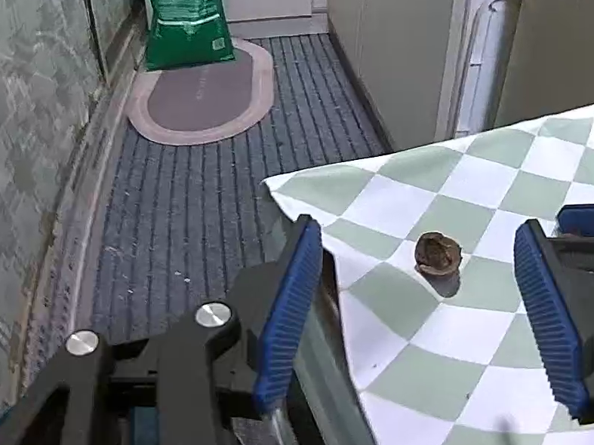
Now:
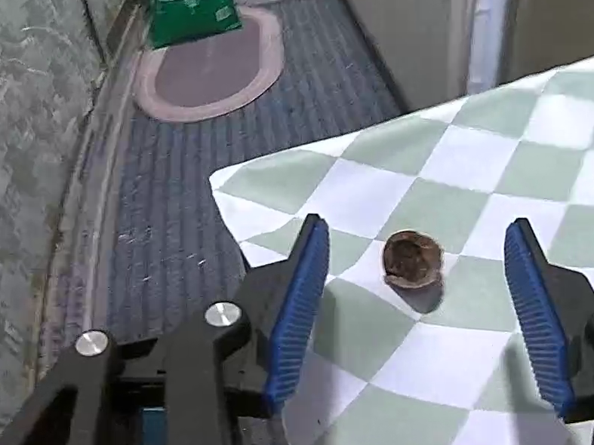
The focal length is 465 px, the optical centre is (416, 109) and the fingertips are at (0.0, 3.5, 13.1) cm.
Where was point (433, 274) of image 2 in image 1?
[454, 266]
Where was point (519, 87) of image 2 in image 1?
[517, 129]
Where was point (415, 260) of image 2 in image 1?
[439, 255]
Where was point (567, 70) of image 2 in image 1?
[556, 117]
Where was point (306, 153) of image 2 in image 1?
[346, 167]
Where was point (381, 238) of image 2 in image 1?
[412, 237]
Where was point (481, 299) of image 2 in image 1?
[490, 289]
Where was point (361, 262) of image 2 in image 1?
[395, 255]
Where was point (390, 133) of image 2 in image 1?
[416, 157]
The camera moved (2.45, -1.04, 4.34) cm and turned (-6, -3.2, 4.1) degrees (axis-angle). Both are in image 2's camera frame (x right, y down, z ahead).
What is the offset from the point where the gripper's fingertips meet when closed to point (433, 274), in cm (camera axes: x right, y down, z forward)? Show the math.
In image 1: (454, 266)
Lens distortion: small
Corrected for the turn = (454, 266) rotated by (6, 3.2, -4.1) degrees = (488, 210)
Shift in y = 210 - 274 = -64 px
Pixels from centre = 210 - 109 = 101 px
Depth = (focal length * move down - pixels from centre * move ahead) / shift = (465 * (-1.04) - 101 * 4.34) / (-64) = (-483.6 - 438.34) / (-64) = -921.94 / (-64) = 14.4 cm
Right of the camera: about 0.6 cm
Down from the camera: about 5.3 cm
Offset = (right, down, depth) - fingertips = (0.6, 5.3, 14.4) - (0.0, 3.5, 13.1) = (0.6, 1.8, 1.3) cm
If I closed now, would that point be between the fingertips? no
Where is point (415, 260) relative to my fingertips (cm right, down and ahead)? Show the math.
In image 1: (439, 255)
Lens distortion: small
Corrected for the turn = (439, 255) rotated by (6, 3.2, -4.1) degrees = (473, 201)
Shift in y = 201 - 260 = -59 px
Pixels from centre = 201 - 109 = 92 px
Depth = (focal length * move down - pixels from centre * move ahead) / shift = (465 * (-1.04) - 92 * 4.34) / (-59) = (-483.6 - 399.28) / (-59) = -882.88 / (-59) = 15.0 cm
Right of the camera = (x - centre x) * depth / focal length = (415 - 416) * 15.0 / 465 = 0.0 cm
Down from the camera = (y - centre y) * depth / focal length = (260 - 109) * 15.0 / 465 = 4.9 cm
Offset = (right, down, depth) - fingertips = (0.0, 4.9, 15.0) - (0.0, 3.5, 13.1) = (0.0, 1.4, 1.9) cm
If I closed now, would that point be between the fingertips? no
